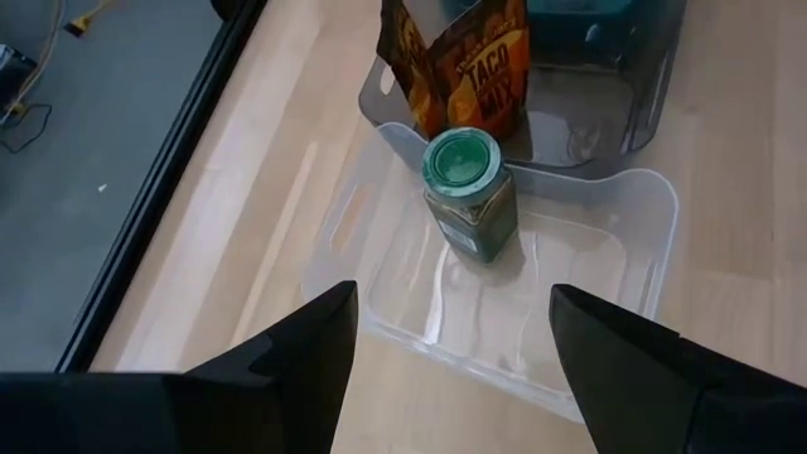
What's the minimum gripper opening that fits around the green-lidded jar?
Around 5.0 centimeters, I'd say.
